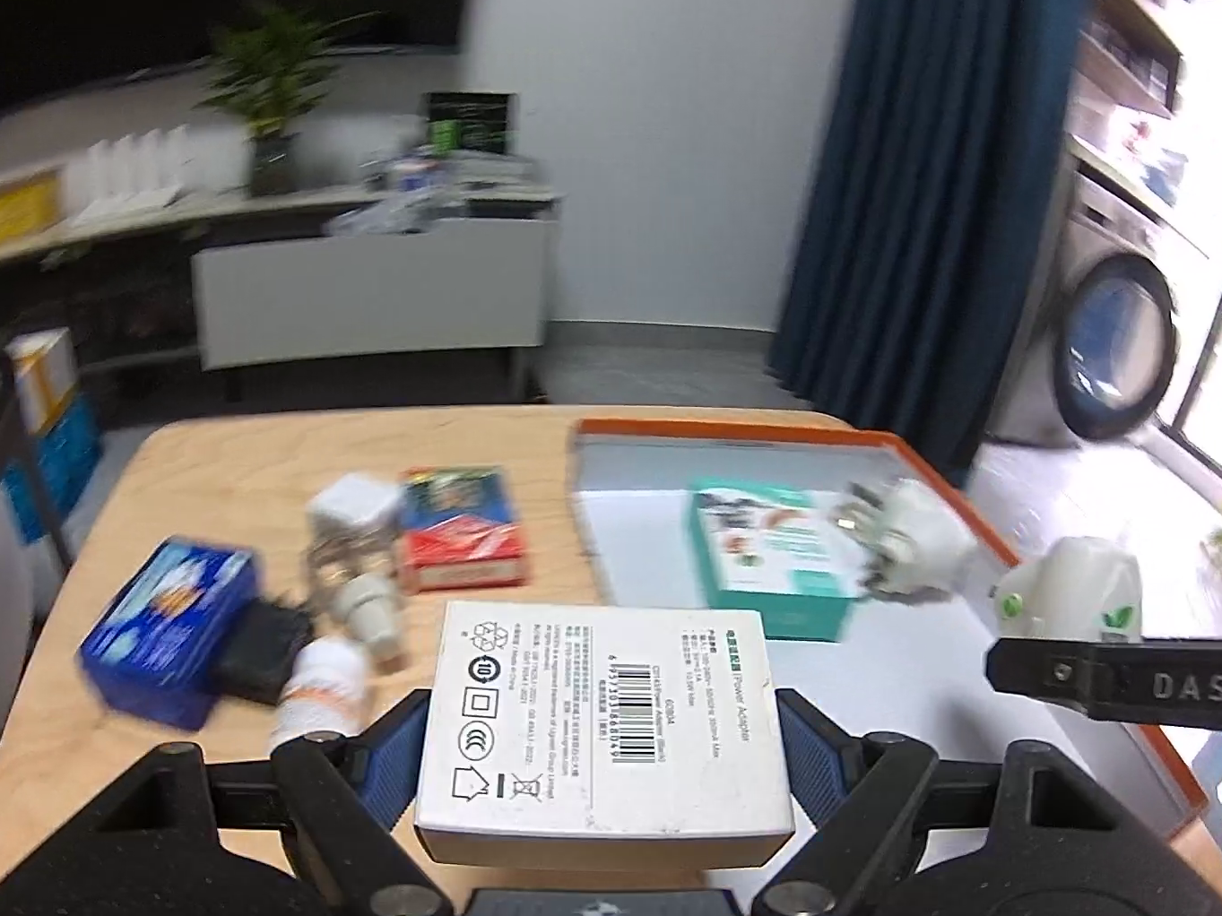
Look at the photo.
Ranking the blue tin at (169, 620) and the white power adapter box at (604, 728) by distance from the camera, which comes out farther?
the blue tin
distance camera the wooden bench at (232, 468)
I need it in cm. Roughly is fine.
39 cm
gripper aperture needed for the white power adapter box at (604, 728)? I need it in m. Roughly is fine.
0.07 m
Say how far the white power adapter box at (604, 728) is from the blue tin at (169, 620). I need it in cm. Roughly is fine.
21 cm
